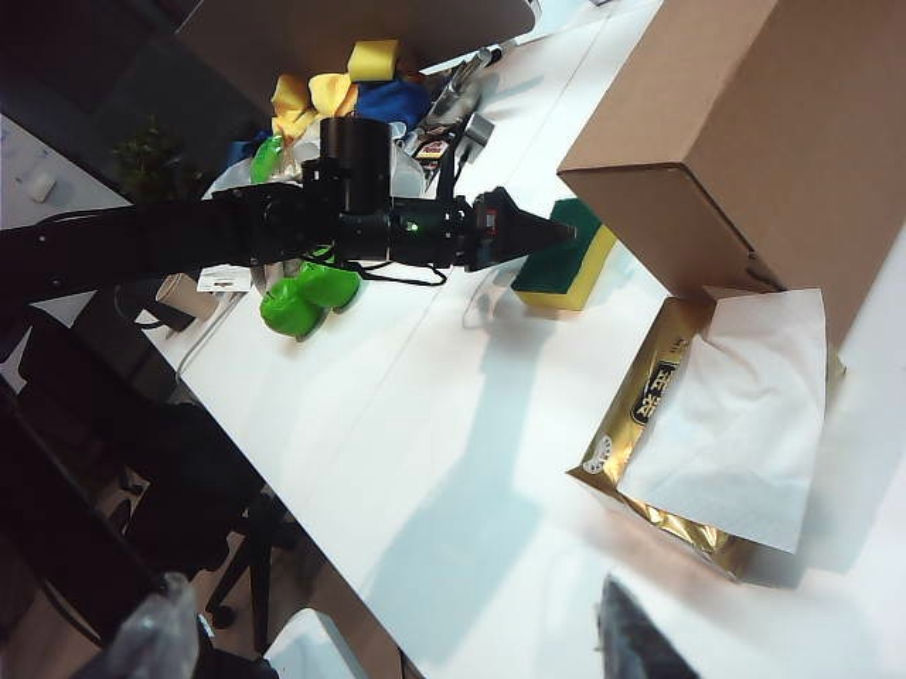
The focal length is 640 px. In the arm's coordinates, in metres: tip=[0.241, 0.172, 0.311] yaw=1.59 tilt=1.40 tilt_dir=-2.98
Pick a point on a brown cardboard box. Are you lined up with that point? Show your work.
Brown cardboard box: at (741, 152)
Spot straight below the gripper: below the picture
Error right in the picture ≈ 0.067 m
Error up in the picture ≈ 0.235 m
Picture right, in the arm's axes = (cos(yaw), sin(yaw)) = (cos(1.59), sin(1.59)) = (-0.019, 1.000)
Picture up, in the arm's axes = (-sin(yaw), cos(yaw)) = (-1.000, -0.019)
Move = error right × picture right + error up × picture up = 0.067 × (-0.019, 1.000) + 0.235 × (-1.000, -0.019) = (-0.236, 0.063) m
New position = tip + move = (0.241, 0.172) + (-0.236, 0.063) = (0.005, 0.235) m
Length of the move = √((-0.236)² + 0.063²) = 0.244 m
Lined up (within 0.02 m)? 0.244 ≥ 0.02, so no
